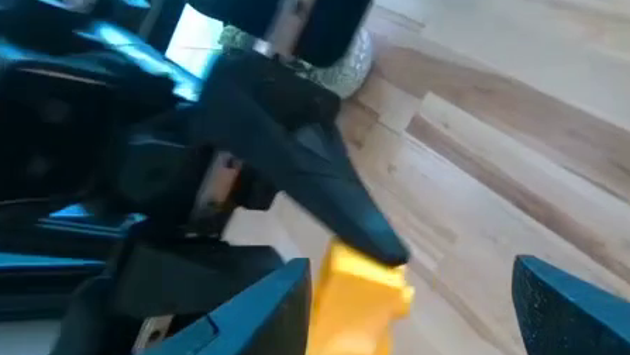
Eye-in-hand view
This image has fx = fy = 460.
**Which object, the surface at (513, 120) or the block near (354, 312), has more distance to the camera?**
surface at (513, 120)

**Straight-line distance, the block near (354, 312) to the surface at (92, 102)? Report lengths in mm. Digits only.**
105

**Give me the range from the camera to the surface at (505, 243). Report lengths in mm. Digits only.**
339

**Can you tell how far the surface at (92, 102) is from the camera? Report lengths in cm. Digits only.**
15.5

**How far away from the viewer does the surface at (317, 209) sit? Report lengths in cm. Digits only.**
14.1

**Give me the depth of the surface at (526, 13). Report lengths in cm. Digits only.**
36.9

